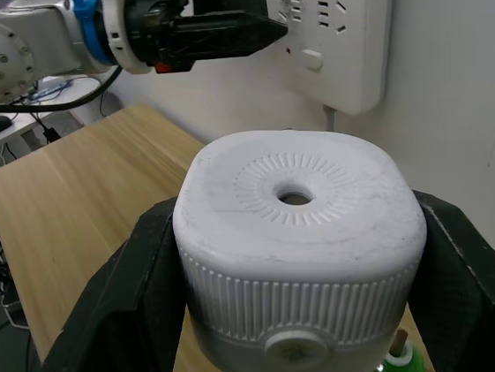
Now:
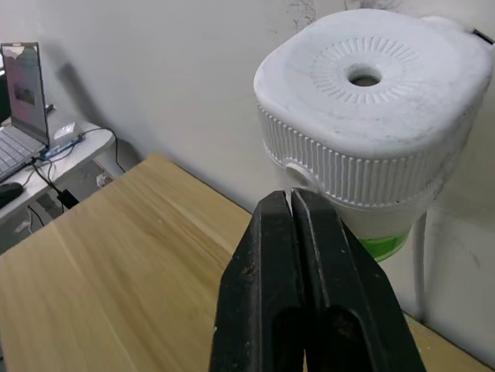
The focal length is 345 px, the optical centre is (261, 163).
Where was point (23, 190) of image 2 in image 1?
[11, 123]
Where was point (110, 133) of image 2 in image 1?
[97, 83]
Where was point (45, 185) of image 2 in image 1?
[33, 120]
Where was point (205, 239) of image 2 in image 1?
[175, 168]
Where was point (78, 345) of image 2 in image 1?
[64, 235]
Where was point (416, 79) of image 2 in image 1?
moved
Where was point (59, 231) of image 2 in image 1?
[48, 155]
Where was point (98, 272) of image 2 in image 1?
[83, 187]
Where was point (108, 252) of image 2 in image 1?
[93, 173]
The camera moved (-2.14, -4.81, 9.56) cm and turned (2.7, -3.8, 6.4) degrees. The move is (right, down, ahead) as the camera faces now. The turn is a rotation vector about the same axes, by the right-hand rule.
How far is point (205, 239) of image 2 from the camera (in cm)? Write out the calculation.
Match in image 1: (175, 168)
Lens distortion: small
Without the rotation = (175, 168) rotated by (-2.7, 3.8, -6.4) degrees = (201, 192)
Parallax in y = 192 - 239 = -47 px
Pixels from centre = 192 - 163 = 29 px
Depth = (focal length · move down - pixels from centre · move ahead) / parallax = (345 · (-4.81) - 29 · 9.56) / (-47) = (-1659.45 - 277.24) / (-47) = -1936.69 / (-47) = 41.2 cm
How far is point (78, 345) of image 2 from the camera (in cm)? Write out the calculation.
Match in image 1: (64, 235)
Lens distortion: small
Without the rotation = (64, 235) rotated by (-2.7, 3.8, -6.4) degrees = (101, 269)
Parallax in y = 269 - 345 = -76 px
Pixels from centre = 269 - 163 = 106 px
Depth = (focal length · move down - pixels from centre · move ahead) / parallax = (345 · (-4.81) - 106 · 9.56) / (-76) = (-1659.45 - 1013.36) / (-76) = -2672.81 / (-76) = 35.2 cm
